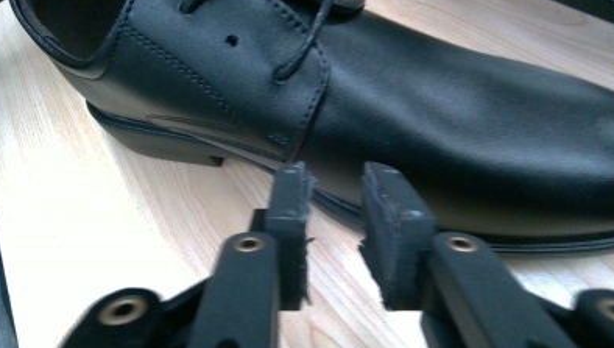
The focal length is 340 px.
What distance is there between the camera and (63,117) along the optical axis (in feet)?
0.81

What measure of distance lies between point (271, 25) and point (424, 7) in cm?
15.2

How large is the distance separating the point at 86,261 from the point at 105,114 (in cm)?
8.3

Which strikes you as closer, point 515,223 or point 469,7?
point 515,223

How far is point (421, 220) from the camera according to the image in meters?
0.07

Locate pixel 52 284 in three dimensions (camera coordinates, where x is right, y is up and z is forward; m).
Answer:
(-0.140, -0.061, 0.185)

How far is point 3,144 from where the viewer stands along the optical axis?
248mm

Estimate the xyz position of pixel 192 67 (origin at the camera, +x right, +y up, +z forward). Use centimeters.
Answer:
(-4.1, 3.8, 12.2)

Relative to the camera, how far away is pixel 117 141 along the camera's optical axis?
8.85 inches

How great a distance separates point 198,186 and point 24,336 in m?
0.12

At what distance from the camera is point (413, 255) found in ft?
0.24

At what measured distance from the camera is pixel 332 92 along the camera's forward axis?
114mm

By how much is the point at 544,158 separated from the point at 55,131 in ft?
0.95

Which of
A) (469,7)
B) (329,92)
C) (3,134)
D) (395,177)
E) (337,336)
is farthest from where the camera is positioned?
(3,134)

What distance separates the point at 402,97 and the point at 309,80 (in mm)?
32

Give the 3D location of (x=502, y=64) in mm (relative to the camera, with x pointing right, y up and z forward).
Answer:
(73, 41, 125)

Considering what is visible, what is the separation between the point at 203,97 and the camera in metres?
0.13

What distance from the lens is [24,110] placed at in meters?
0.26

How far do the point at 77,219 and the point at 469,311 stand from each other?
22.1 centimetres

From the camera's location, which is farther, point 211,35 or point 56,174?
point 56,174

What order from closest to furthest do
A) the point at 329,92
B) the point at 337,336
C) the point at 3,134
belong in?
1. the point at 329,92
2. the point at 337,336
3. the point at 3,134

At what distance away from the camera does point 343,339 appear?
0.14 meters

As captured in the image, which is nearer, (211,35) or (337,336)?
(211,35)
